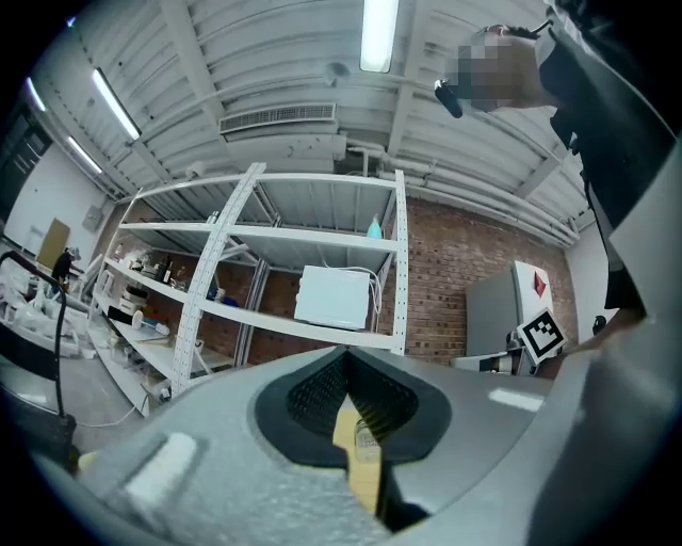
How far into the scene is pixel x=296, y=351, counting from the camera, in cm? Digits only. 112
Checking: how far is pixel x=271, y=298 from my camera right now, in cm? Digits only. 125
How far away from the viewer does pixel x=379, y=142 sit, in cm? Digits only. 147
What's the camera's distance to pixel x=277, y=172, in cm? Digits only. 164
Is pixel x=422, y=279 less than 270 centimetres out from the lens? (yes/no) yes
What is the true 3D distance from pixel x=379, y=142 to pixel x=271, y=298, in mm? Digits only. 1908
